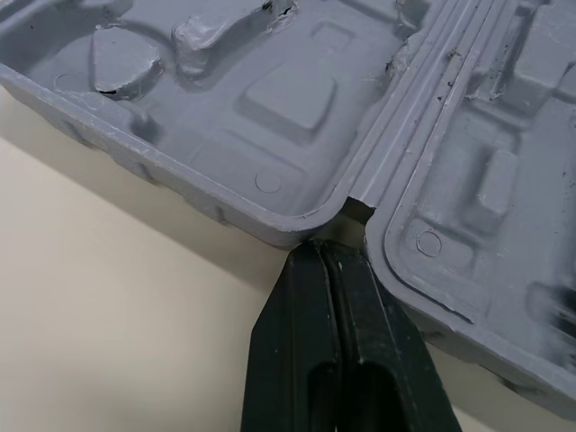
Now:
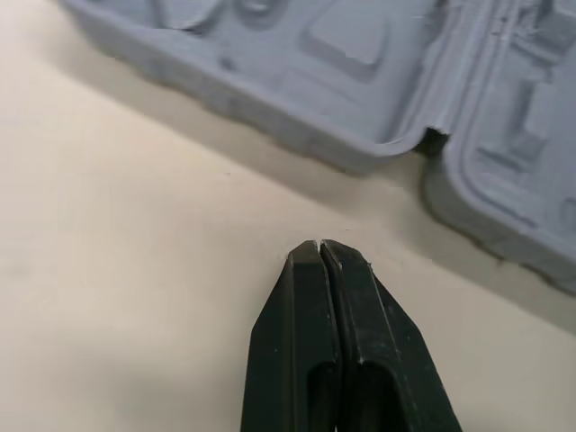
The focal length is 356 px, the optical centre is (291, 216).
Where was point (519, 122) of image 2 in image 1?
[475, 193]
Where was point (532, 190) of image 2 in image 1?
[488, 271]
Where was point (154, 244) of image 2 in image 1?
[41, 314]
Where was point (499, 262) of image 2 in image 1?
[446, 357]
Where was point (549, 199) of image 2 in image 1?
[510, 282]
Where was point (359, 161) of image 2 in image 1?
[270, 234]
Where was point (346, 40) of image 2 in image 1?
[284, 102]
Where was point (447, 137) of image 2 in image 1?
[373, 209]
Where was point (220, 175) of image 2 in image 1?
[129, 240]
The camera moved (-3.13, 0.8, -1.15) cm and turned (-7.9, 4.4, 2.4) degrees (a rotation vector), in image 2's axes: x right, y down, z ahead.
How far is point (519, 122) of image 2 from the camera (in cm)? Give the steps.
In image 1: (475, 193)
Lens distortion: small
Corrected for the turn = (475, 193) rotated by (7.9, -4.4, -2.4) degrees = (443, 138)
Disparity in x = 443 - 519 = -76 px
Pixels from centre = 443 - 291 = 152 px
Depth = (focal length * move right - pixels from centre * move ahead) / disparity = (356 * (-3.13) - 152 * (-1.15)) / (-76) = (-1114.28 - (-174.8)) / (-76) = -939.48 / (-76) = 12.4 cm
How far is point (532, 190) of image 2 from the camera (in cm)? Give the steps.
In image 1: (488, 271)
Lens distortion: small
Corrected for the turn = (488, 271) rotated by (7.9, -4.4, -2.4) degrees = (453, 213)
Disparity in x = 453 - 532 = -79 px
Pixels from centre = 453 - 291 = 162 px
Depth = (focal length * move right - pixels from centre * move ahead) / disparity = (356 * (-3.13) - 162 * (-1.15)) / (-79) = (-1114.28 - (-186.3)) / (-79) = -927.98 / (-79) = 11.7 cm
